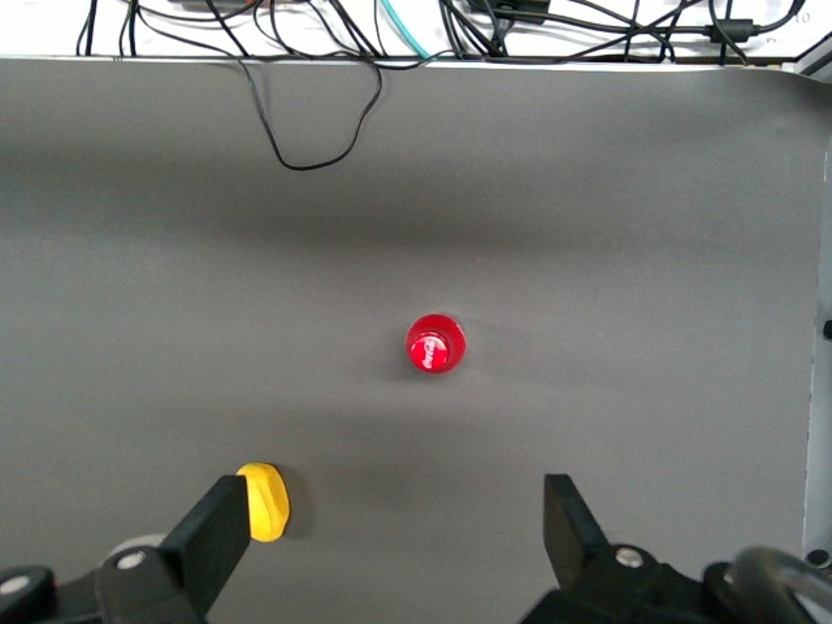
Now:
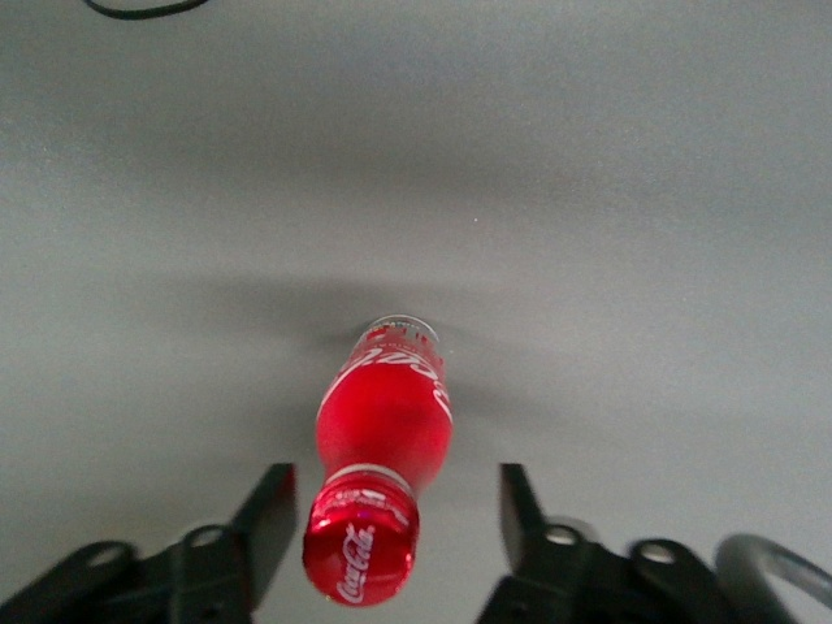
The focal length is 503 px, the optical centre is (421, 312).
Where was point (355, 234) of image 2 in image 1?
[411, 274]
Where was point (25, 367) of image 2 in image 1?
[237, 352]
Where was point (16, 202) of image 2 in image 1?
[240, 265]
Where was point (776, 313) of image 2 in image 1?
[644, 307]
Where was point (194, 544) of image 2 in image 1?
on the gripper
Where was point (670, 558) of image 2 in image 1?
on the gripper
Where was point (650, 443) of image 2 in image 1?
[581, 385]
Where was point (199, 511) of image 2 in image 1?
[326, 433]
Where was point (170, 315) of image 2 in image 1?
[315, 321]
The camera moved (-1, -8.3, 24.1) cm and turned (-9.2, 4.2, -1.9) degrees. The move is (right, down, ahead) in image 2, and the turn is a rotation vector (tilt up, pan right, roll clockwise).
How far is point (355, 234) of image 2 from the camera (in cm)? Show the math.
In image 1: (411, 274)
Lens distortion: small
With the camera's turn undone = (411, 274) rotated by (9.2, -4.2, 1.9) degrees = (376, 190)
Disparity in y = 190 - 234 = -44 px
Pixels from centre = 190 - 312 = -122 px
Depth = (focal length * move down - pixels from centre * move ahead) / disparity = (503 * (-8.3) - (-122) * 24.1) / (-44) = (-4174.9 - (-2940.2)) / (-44) = -1234.7 / (-44) = 28.1 cm
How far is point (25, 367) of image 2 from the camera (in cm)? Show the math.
In image 1: (237, 352)
Lens distortion: small
With the camera's turn undone = (237, 352) rotated by (9.2, -4.2, 1.9) degrees = (194, 264)
Disparity in x = 194 - 25 = 169 px
Pixels from centre = 194 - 421 = -227 px
Depth = (focal length * move right - pixels from centre * move ahead) / disparity = (503 * (-1) - (-227) * 24.1) / 169 = (-503 - (-5470.7)) / 169 = 4967.7 / 169 = 29.4 cm
